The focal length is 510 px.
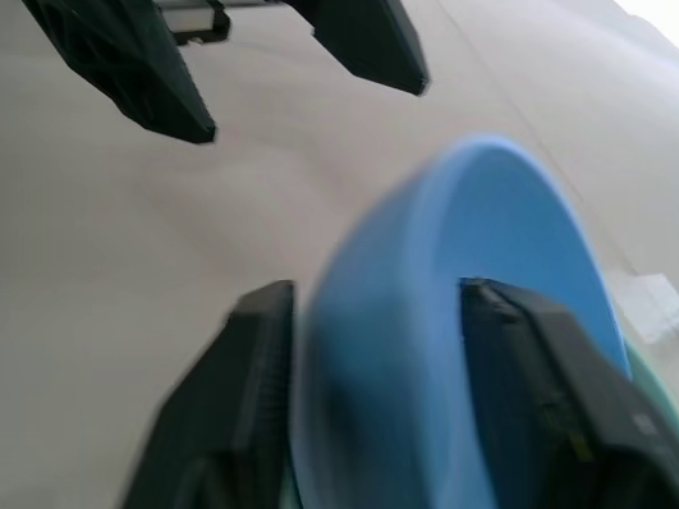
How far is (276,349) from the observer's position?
0.234 ft

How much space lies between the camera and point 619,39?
2.047 feet

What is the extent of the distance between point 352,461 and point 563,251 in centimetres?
10.7

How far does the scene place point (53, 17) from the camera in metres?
0.109

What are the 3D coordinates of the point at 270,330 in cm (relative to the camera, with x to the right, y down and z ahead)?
(-1.0, 1.1, 7.3)

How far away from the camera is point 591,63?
53.0cm

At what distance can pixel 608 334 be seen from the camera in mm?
162

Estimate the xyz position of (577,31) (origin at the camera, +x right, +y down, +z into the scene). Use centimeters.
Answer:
(27.8, -26.1, 58.3)

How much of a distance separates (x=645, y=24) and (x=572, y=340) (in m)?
0.816

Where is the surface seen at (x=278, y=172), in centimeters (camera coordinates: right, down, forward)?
(-2.9, -3.9, 23.9)

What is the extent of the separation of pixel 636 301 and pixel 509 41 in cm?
29.6

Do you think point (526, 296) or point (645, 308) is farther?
point (645, 308)

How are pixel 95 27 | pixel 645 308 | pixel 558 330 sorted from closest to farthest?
pixel 558 330 → pixel 95 27 → pixel 645 308

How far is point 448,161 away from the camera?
11.8cm

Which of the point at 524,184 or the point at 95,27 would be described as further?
the point at 524,184

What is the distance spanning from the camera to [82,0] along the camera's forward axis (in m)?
0.105

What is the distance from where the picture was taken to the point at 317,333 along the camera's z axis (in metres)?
0.092

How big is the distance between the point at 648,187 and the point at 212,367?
0.433 m

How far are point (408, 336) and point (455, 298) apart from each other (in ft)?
0.063

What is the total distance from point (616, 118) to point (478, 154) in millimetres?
419

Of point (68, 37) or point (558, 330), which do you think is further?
point (68, 37)

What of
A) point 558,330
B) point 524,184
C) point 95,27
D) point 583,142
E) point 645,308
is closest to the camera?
point 558,330

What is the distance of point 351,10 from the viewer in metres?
0.174
